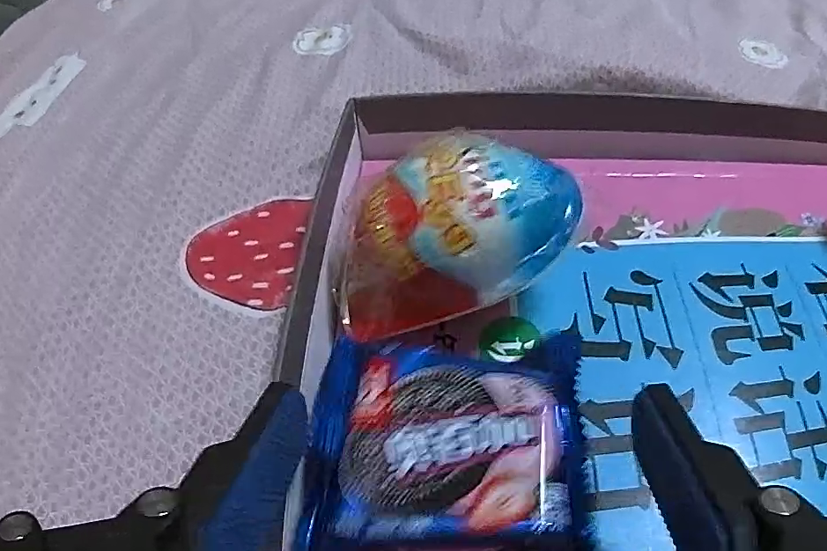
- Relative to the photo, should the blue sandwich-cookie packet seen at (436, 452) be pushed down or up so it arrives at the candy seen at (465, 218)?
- Up.
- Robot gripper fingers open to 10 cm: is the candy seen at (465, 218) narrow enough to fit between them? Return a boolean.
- True
